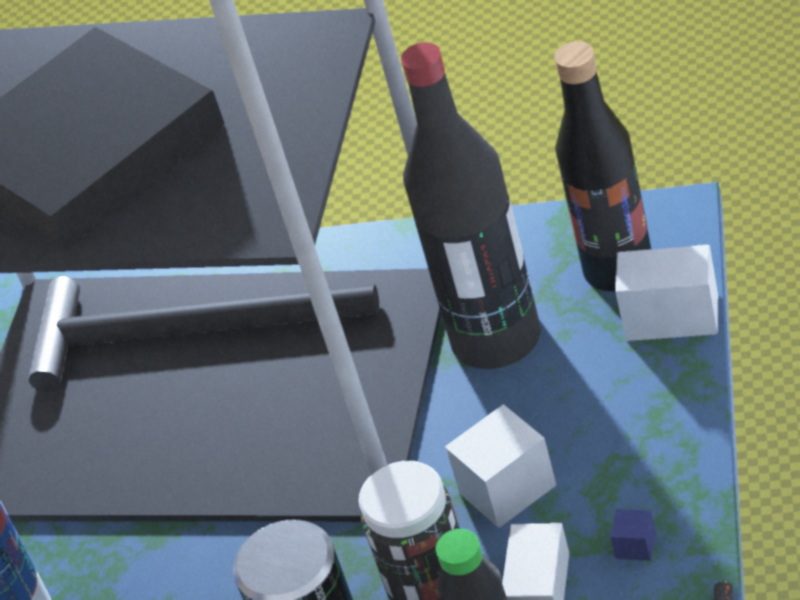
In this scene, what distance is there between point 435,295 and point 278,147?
45.4 centimetres

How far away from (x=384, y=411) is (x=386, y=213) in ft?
3.660

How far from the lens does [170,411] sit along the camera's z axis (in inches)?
77.21

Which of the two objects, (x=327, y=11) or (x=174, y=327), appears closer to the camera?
(x=327, y=11)

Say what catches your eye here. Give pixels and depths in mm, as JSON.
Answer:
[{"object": "bottle", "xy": [597, 171], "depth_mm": 1866}]

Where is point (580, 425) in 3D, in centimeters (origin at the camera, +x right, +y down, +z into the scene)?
(14.1, 9.8, 186.7)

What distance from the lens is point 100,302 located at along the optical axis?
2072mm

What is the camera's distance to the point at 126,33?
6.094 ft

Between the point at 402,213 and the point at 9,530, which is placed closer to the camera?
the point at 9,530

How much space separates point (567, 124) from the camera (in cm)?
185.7

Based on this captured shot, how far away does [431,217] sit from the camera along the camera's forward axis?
181.6 centimetres

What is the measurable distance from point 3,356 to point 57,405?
87 millimetres

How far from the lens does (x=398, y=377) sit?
1933mm

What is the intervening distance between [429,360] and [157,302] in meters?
0.263

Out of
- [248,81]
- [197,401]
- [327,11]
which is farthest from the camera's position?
[197,401]

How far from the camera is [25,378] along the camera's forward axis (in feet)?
6.643

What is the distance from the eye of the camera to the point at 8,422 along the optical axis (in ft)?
6.536

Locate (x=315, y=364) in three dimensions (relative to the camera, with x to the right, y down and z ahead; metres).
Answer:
(-0.070, 0.053, 1.963)
